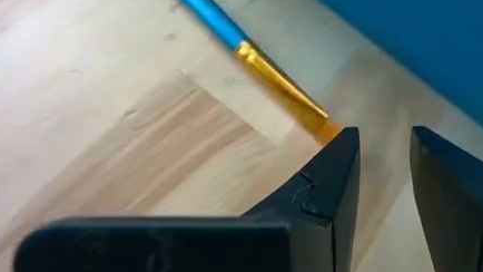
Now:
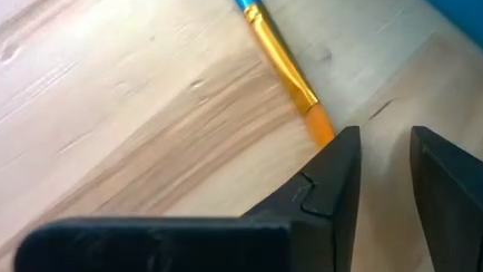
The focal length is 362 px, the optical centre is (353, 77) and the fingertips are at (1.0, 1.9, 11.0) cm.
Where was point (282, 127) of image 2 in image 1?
[228, 146]
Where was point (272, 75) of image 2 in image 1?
[211, 98]
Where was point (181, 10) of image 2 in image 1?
[107, 41]
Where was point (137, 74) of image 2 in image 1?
[62, 109]
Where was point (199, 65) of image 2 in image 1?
[132, 95]
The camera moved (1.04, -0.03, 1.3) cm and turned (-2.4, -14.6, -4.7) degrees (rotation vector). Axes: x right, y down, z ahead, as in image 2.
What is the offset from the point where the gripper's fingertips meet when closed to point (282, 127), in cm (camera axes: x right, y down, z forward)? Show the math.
Same point in image 1: (228, 146)
Lens distortion: small
With the camera's turn undone = (228, 146) rotated by (2.4, 14.6, 4.7) degrees = (321, 121)
Parallax in x = 321 - 282 = 39 px
Pixels from centre = 321 - 353 = -32 px
Depth = (focal length · move right - pixels from centre · move ahead) / parallax = (362 · 1.04 - (-32) · 1.3) / 39 = (376.48 - (-41.6)) / 39 = 418.08 / 39 = 10.7 cm
Right of the camera = (x - centre x) · depth / focal length = (282 - 353) · 10.7 / 362 = -2.1 cm
Down from the camera = (y - centre y) · depth / focal length = (127 - 77) · 10.7 / 362 = 1.5 cm
From the fingertips = (right, down, depth) - fingertips = (-2.1, 1.5, 10.7) - (1.0, 1.9, 11.0) = (-3.1, -0.4, -0.3) cm
Is that point where the fingertips would close? maybe
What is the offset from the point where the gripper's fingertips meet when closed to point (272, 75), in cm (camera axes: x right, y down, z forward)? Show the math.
Same point in image 1: (211, 98)
Lens distortion: small
With the camera's turn undone = (211, 98) rotated by (2.4, 14.6, 4.7) degrees = (309, 75)
Parallax in x = 309 - 272 = 37 px
Pixels from centre = 309 - 353 = -44 px
Depth = (focal length · move right - pixels from centre · move ahead) / parallax = (362 · 1.04 - (-44) · 1.3) / 37 = (376.48 - (-57.2)) / 37 = 433.68 / 37 = 11.7 cm
Right of the camera = (x - centre x) · depth / focal length = (272 - 353) · 11.7 / 362 = -2.6 cm
Down from the camera = (y - centre y) · depth / focal length = (75 - 77) · 11.7 / 362 = -0.1 cm
From the fingertips = (right, down, depth) - fingertips = (-2.6, -0.1, 11.7) - (1.0, 1.9, 11.0) = (-3.6, -2.0, 0.7) cm
Is that point where the fingertips would close? maybe
